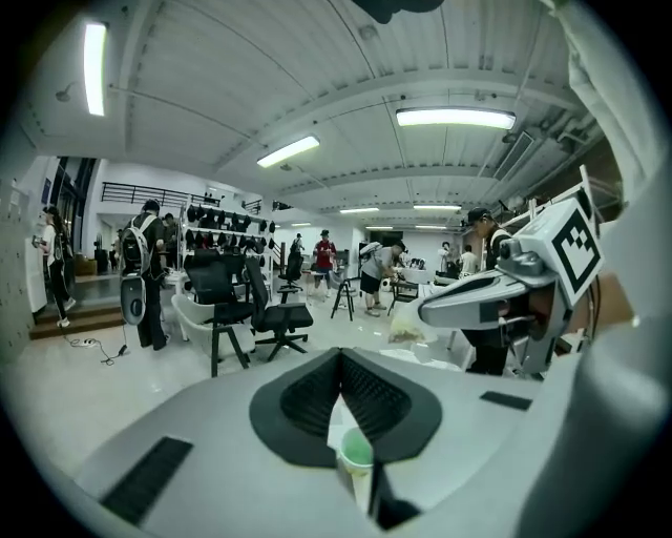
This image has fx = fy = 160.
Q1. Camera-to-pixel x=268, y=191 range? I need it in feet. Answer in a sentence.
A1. It's about 12.5 feet away.

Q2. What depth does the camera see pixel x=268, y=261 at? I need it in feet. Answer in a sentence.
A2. I'd say 11.9 feet.

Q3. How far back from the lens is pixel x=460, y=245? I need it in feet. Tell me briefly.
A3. Maybe 13.6 feet.

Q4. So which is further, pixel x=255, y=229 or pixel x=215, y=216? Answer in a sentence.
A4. The farther one is pixel x=255, y=229.

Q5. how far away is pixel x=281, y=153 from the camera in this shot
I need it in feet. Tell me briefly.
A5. 6.2 feet.

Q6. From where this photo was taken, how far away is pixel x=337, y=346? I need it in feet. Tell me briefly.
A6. Maybe 5.9 feet.

